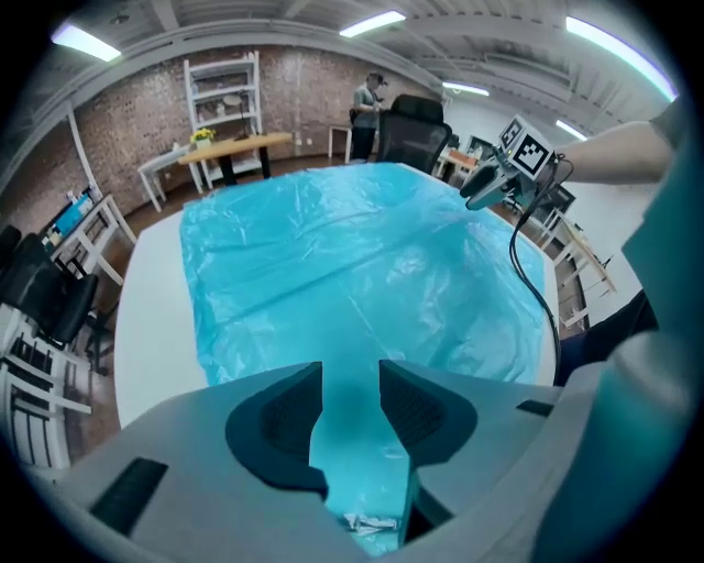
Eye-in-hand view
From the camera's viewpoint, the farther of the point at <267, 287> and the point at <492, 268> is the point at <492, 268>.
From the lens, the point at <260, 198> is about 27.3 cm away.
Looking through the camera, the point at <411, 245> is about 22.7 cm away.
